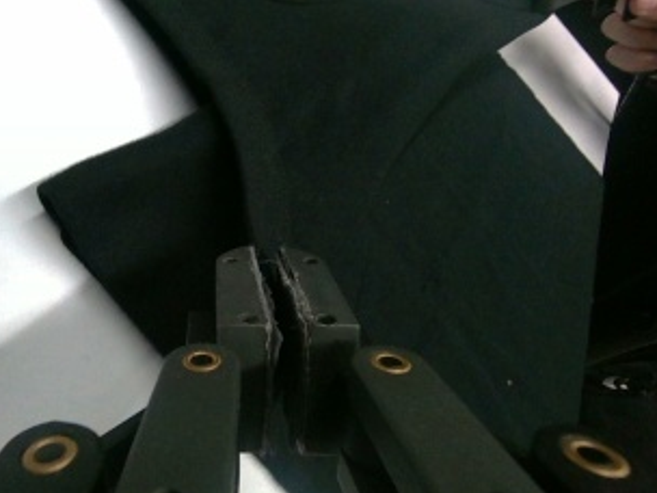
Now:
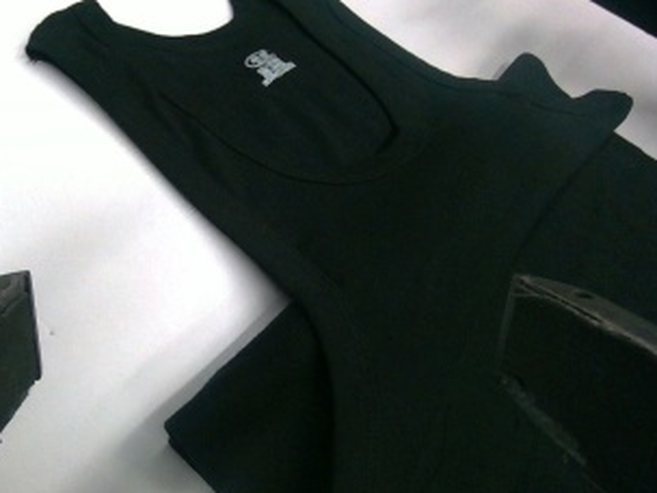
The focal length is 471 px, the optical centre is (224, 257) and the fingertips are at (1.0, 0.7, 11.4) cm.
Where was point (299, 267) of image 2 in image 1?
[209, 49]
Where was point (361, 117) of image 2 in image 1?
out of view
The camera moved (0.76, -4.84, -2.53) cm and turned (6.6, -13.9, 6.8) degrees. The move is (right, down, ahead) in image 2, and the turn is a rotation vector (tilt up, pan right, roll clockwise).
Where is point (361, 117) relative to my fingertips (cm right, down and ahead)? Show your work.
Same point in image 1: out of view, so can't triangulate
Depth: about 27.1 cm
Right of the camera = (x - centre x) * depth / focal length = (361 - 224) * 27.1 / 471 = 7.9 cm
Down from the camera = (y - centre y) * depth / focal length = (117 - 257) * 27.1 / 471 = -8.1 cm
From the fingertips = (right, down, depth) - fingertips = (7.9, -8.1, 27.1) - (1.0, 0.7, 11.4) = (6.9, -8.8, 15.7) cm
Would closing now pinch that exact spot? no
